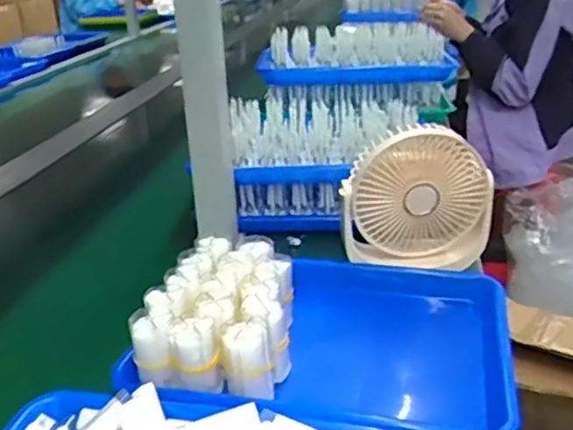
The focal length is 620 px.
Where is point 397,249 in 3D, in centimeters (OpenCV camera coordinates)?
(12.4, 3.8, 70.0)

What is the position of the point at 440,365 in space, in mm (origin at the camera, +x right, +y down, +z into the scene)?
(157, 154, 632)

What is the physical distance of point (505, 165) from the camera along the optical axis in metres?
1.696

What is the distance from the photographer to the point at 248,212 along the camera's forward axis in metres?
0.826

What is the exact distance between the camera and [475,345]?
609 millimetres

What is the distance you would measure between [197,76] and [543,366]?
606mm

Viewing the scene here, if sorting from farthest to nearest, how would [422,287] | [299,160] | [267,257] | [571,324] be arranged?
[571,324] → [299,160] → [422,287] → [267,257]

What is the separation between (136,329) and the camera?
0.504 metres

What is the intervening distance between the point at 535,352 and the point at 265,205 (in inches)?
16.77

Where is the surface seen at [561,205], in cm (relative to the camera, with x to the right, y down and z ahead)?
(71.6, -2.5, 163.4)

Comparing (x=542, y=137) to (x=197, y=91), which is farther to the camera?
(x=542, y=137)

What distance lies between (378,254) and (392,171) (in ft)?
0.331

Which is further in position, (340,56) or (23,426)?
(340,56)

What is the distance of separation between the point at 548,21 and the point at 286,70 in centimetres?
70.4

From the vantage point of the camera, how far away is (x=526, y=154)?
1637mm

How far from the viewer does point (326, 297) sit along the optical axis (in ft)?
2.172

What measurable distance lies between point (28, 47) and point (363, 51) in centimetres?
143.9

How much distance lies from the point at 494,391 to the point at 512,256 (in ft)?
4.147

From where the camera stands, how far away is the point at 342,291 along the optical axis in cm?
66.6

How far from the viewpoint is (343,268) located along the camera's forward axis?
0.669 meters

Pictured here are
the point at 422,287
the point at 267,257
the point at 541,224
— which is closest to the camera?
the point at 267,257

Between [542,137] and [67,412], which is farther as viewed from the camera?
[542,137]

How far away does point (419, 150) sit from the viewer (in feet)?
2.092
